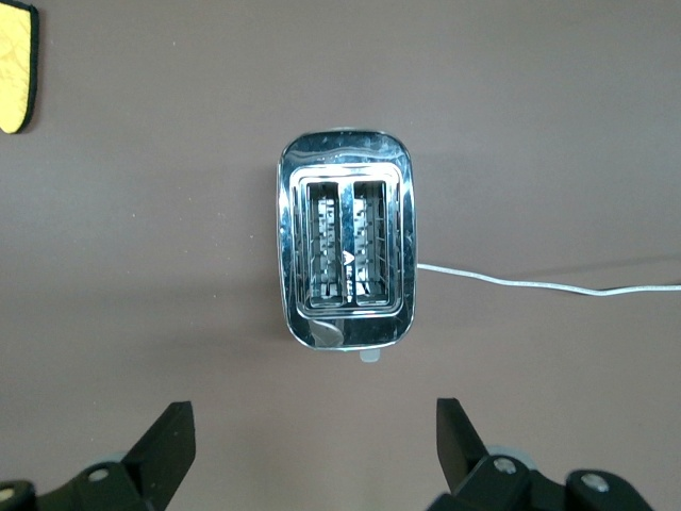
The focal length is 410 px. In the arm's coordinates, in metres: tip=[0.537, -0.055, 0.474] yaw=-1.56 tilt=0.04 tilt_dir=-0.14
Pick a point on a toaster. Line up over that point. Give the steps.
Toaster: at (344, 257)
Going straight down, the gripper lands at: (330, 284)
Error right in the picture ≈ 0.017 m
Error up in the picture ≈ 0.035 m
Picture right, in the arm's axes = (cos(yaw), sin(yaw)) = (cos(-1.56), sin(-1.56)) = (0.011, -1.000)
Picture up, in the arm's axes = (-sin(yaw), cos(yaw)) = (1.000, 0.011)
Move = error right × picture right + error up × picture up = 0.017 × (0.011, -1.000) + 0.035 × (1.000, 0.011) = (0.035, -0.017) m
Goal = tip + move = (0.537, -0.055) + (0.035, -0.017) = (0.572, -0.072) m
Length of the move = √(0.035² + (-0.017)²) = 0.039 m
Already lined up (within 0.02 m)? 0.039 ≥ 0.02, so no
